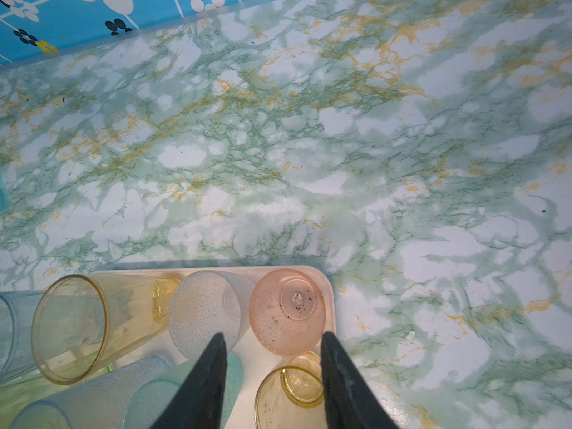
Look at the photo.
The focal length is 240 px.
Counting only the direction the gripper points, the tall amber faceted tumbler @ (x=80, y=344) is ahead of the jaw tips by 0.095 m.
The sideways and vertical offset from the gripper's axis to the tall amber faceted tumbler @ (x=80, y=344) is 0.188 m to the left and 0.132 m down.
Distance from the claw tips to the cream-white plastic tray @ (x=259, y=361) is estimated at 0.241 m.
